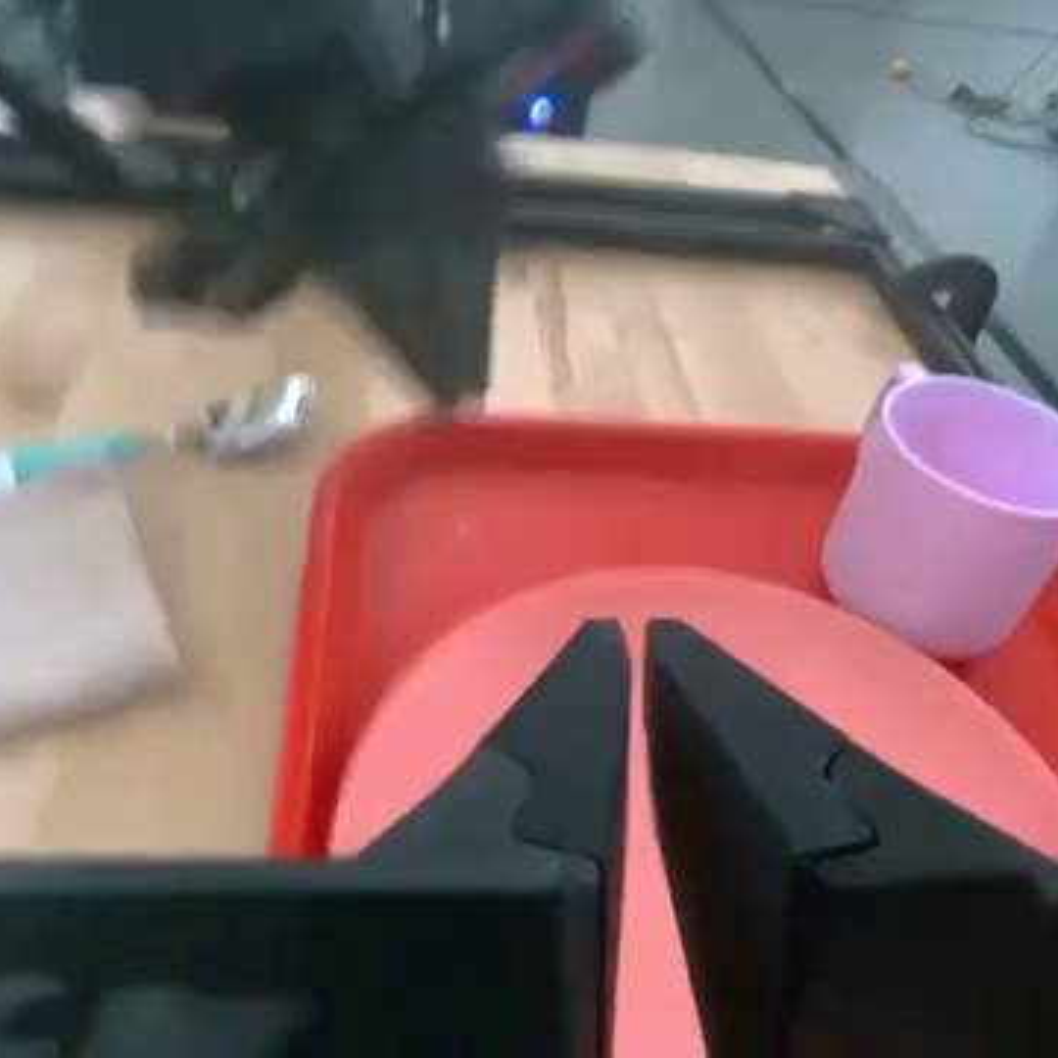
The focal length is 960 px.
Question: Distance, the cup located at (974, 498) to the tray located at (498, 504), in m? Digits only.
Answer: 0.198

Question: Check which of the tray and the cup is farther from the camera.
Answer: tray

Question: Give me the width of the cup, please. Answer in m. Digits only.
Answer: 0.088

